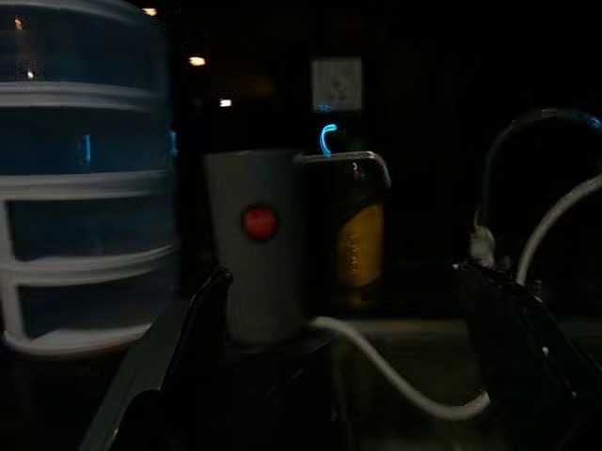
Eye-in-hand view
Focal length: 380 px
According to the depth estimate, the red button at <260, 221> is 44.9 cm from the camera.
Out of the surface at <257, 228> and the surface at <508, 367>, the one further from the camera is the surface at <257, 228>.
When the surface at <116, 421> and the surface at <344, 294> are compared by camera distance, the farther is the surface at <344, 294>.
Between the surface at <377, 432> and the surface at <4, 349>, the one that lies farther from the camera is the surface at <377, 432>.
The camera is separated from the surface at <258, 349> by 47.2 cm.
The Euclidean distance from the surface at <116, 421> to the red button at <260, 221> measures 39.1 cm.
